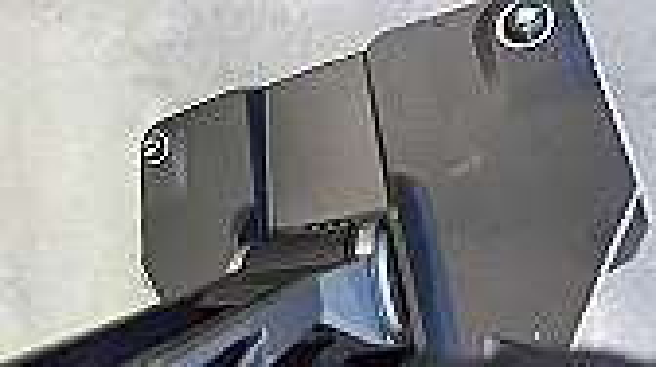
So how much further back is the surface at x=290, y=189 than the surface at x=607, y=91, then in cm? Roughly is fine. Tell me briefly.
My estimate is 17 cm.
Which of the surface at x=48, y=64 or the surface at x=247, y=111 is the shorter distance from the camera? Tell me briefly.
The surface at x=247, y=111.
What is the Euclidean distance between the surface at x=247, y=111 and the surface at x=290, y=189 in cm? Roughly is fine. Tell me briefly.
14 cm or so.
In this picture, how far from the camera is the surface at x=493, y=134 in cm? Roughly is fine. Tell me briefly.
Approximately 38 cm.
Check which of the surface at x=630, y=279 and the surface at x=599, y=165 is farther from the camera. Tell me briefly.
The surface at x=630, y=279 is more distant.
